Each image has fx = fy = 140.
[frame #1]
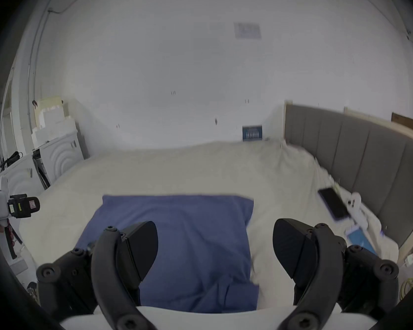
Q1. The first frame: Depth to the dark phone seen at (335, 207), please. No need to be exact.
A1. 335mm

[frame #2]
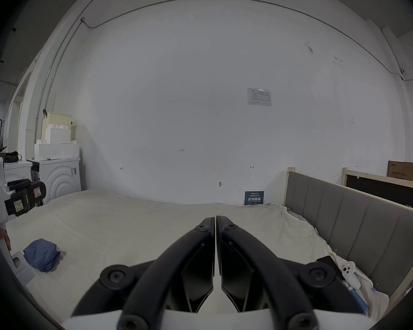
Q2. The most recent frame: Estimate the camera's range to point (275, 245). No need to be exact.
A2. 554mm

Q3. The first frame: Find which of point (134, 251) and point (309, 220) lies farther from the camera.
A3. Point (309, 220)

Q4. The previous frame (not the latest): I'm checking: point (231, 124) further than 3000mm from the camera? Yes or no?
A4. No

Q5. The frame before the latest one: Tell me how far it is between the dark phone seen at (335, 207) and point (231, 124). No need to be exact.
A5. 973mm

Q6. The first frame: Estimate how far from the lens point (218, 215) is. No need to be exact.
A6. 416mm

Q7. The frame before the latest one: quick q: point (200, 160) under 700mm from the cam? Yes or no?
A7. No

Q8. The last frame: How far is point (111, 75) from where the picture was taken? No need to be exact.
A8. 1178mm

